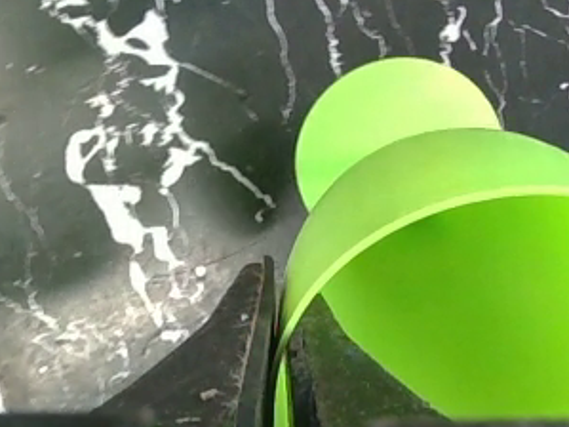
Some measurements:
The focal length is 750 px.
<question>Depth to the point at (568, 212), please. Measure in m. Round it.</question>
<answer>0.16 metres, roughly.</answer>
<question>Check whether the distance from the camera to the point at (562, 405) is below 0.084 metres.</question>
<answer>no</answer>
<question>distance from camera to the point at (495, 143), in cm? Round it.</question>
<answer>It's roughly 13 centimetres from the lens.</answer>
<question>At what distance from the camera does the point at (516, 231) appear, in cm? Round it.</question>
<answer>Close to 17 centimetres.</answer>
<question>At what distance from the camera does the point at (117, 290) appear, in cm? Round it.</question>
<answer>About 29 centimetres.</answer>
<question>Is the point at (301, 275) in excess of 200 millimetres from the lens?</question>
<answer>no</answer>
